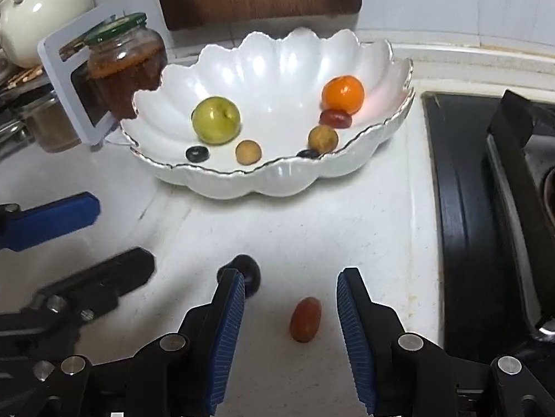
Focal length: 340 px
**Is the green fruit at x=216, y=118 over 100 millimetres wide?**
no

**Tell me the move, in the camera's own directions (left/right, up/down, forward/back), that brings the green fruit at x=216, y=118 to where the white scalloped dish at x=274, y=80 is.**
51 millimetres to the right, 68 millimetres up and 98 millimetres forward

